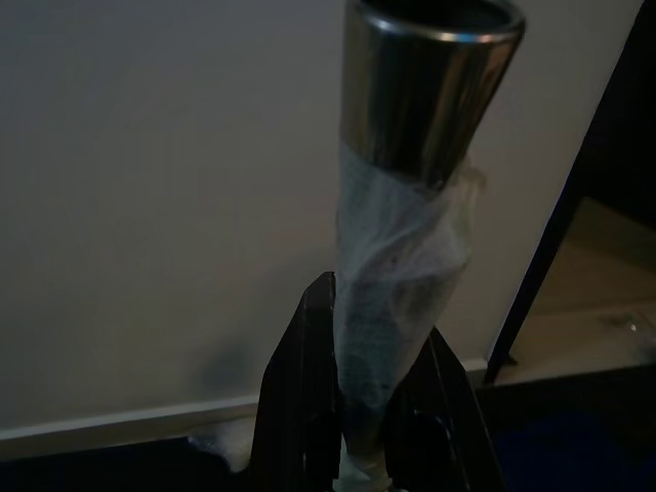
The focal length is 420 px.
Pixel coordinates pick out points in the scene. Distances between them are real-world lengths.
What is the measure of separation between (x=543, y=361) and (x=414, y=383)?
0.918 metres

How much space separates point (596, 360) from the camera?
2.829 feet

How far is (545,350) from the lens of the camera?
872mm

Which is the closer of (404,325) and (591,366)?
(404,325)

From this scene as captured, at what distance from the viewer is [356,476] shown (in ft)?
0.255

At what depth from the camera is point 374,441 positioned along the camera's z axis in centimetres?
7.3

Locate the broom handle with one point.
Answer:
[405, 278]

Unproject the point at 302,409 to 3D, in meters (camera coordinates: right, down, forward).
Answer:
(-0.004, 0.024, 0.062)

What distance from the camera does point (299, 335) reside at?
0.238ft

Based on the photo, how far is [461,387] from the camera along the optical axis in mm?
68

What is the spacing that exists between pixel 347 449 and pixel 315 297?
0.027 meters

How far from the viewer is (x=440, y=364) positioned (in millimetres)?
70

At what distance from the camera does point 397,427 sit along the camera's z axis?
0.067 meters

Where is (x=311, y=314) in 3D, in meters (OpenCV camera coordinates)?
(-0.004, 0.012, 0.076)

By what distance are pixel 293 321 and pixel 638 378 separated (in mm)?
1003
